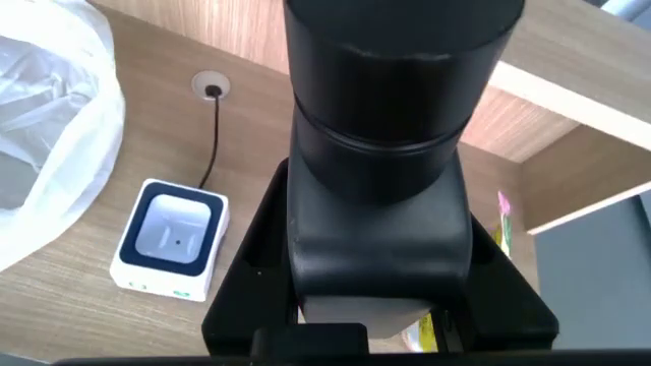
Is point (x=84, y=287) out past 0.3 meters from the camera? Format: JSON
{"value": true}
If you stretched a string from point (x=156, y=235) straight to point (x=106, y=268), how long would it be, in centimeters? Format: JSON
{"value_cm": 8.1}
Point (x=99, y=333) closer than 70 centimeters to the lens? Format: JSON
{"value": true}
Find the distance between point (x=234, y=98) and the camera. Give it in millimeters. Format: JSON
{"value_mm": 516}
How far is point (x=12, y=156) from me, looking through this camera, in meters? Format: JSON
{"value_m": 0.380}
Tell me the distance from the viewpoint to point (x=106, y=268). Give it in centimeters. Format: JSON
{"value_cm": 37.4}
